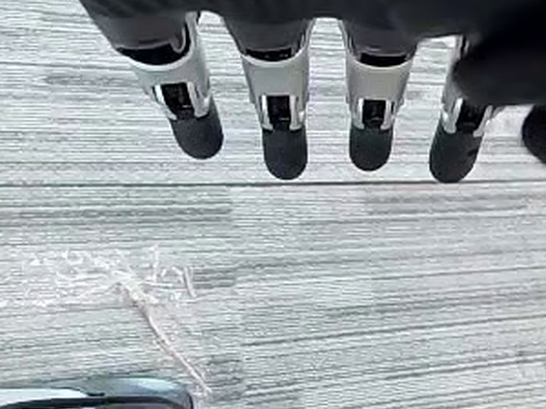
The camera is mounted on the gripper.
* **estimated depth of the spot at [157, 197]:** 24 inches
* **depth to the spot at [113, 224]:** 23 inches
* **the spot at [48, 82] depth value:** 24 inches
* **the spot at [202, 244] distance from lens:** 24 inches
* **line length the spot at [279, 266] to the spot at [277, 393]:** 5 inches
